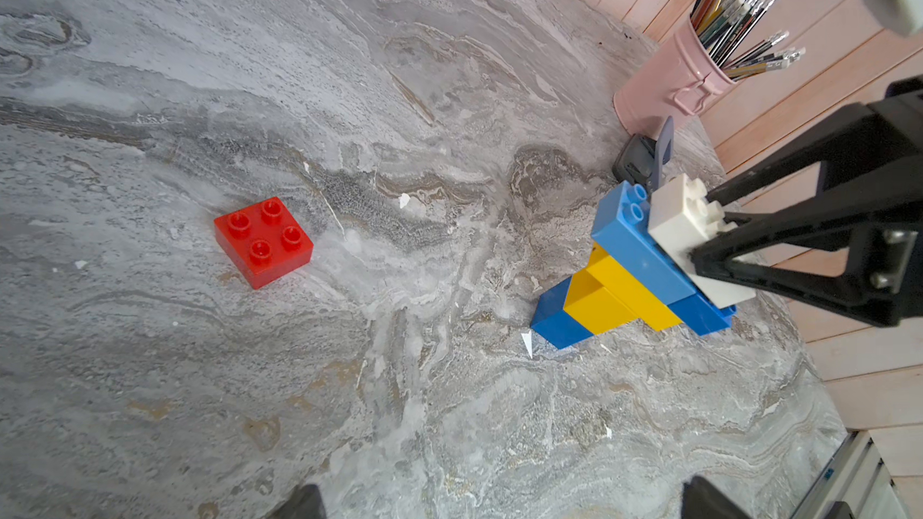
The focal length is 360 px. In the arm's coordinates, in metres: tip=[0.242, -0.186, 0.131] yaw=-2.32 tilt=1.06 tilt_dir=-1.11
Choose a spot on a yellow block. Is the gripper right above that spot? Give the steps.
Yellow block: at (629, 278)
Going straight down, the gripper lands at: (381, 494)
Gap right in the picture: about 0.095 m
Gap up in the picture: about 0.098 m
Picture right, in the arm's axes = (cos(yaw), sin(yaw)) = (cos(-2.32), sin(-2.32)) = (-0.681, -0.732)
Picture up, in the arm's axes = (-sin(yaw), cos(yaw)) = (0.732, -0.681)
Move = gap right * picture right + gap up * picture up = 0.095 * (-0.681, -0.732) + 0.098 * (0.732, -0.681) = (0.007, -0.136) m
Target = tip + move = (0.242, -0.186) + (0.007, -0.136) = (0.249, -0.322) m
Length of the move = sqrt(0.007^2 + (-0.136)^2) = 0.136 m
Lined up (within 0.02 m)? 0.136 >= 0.02, so no
